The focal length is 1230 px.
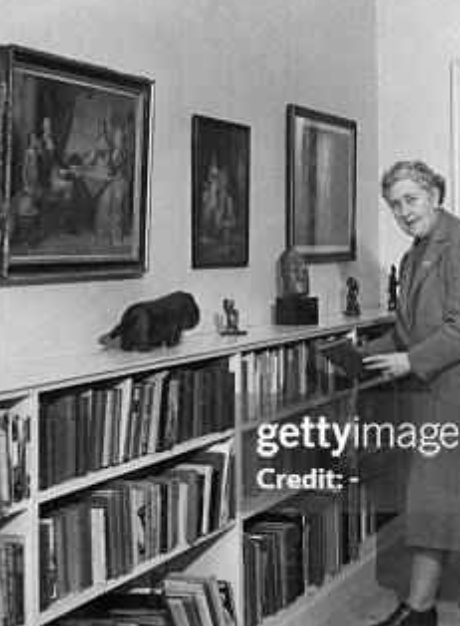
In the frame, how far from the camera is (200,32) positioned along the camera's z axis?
4962mm

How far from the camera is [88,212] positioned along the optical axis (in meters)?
4.19

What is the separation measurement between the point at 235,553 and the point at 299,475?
2.42ft

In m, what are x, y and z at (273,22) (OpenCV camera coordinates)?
(0.20, -1.34, 5.62)

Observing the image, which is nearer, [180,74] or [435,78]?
[180,74]

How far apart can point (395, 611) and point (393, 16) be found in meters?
3.39

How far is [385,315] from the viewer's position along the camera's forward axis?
20.4 ft

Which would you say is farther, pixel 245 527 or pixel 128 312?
pixel 245 527

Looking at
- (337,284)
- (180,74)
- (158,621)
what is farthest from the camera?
(337,284)

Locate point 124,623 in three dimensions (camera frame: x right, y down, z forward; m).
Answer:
(-0.33, 0.96, 3.89)

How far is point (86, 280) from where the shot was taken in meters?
4.22

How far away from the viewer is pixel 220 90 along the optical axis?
513 centimetres

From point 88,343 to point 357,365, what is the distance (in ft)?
3.75

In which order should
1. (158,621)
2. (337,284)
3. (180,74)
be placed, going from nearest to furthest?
(158,621), (180,74), (337,284)

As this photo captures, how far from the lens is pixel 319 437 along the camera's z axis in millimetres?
5379

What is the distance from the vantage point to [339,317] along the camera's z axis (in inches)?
240

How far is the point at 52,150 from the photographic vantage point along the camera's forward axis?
157 inches

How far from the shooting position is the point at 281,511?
5095mm

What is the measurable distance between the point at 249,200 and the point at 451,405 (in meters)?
1.29

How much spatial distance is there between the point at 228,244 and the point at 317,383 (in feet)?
2.34

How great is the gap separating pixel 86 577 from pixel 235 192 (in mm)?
2098

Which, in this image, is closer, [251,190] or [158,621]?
[158,621]

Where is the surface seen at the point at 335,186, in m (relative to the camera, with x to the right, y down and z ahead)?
(0.55, -0.66, 6.35)
